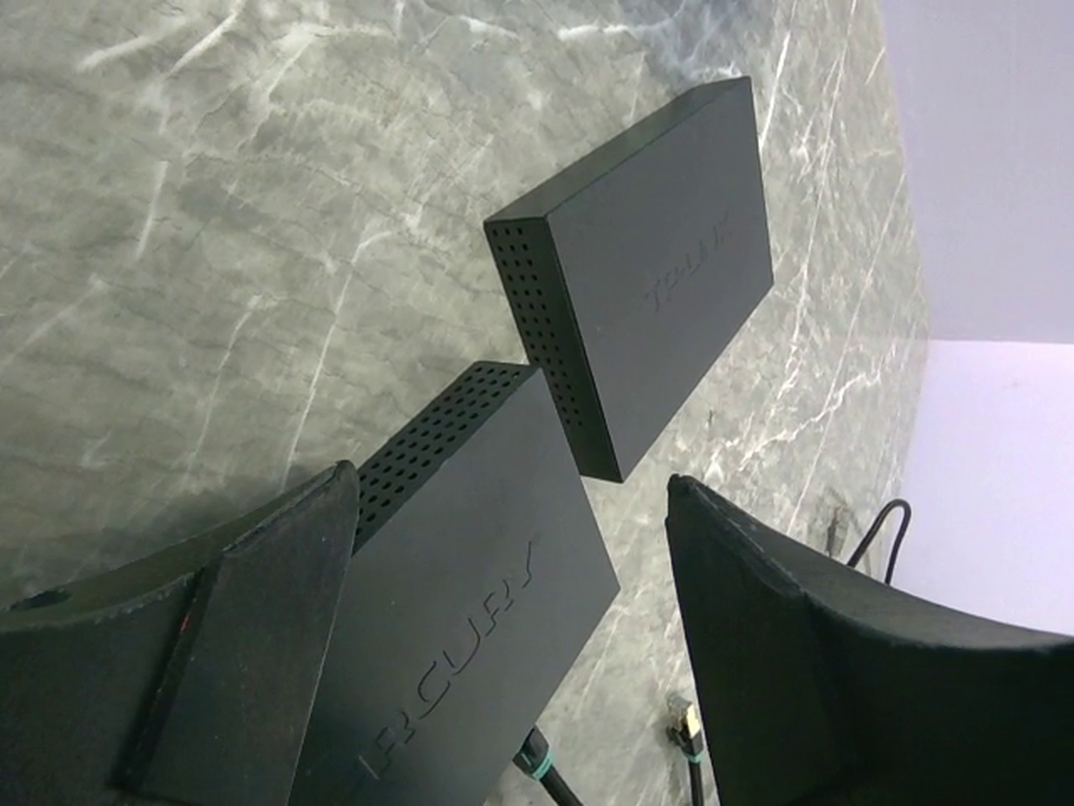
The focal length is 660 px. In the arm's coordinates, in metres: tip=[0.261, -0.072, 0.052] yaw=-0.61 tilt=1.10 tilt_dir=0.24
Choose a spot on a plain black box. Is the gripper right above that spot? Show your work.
Plain black box: at (635, 259)
Where the gripper would land: (437, 469)
Offset right in the picture ≈ 0.089 m
Offset up in the picture ≈ 0.057 m
Picture right, in the arm's axes = (cos(yaw), sin(yaw)) = (cos(-0.61), sin(-0.61)) = (0.820, -0.573)
Picture up, in the arm's axes = (-sin(yaw), cos(yaw)) = (0.573, 0.820)
Move = offset right * picture right + offset up * picture up = 0.089 * (0.820, -0.573) + 0.057 * (0.573, 0.820) = (0.106, -0.004) m
New position = tip + move = (0.261, -0.072) + (0.106, -0.004) = (0.367, -0.076) m
Length of the move = sqrt(0.106^2 + (-0.004)^2) = 0.106 m
Lined up (within 0.02 m)? 0.106 >= 0.02, so no
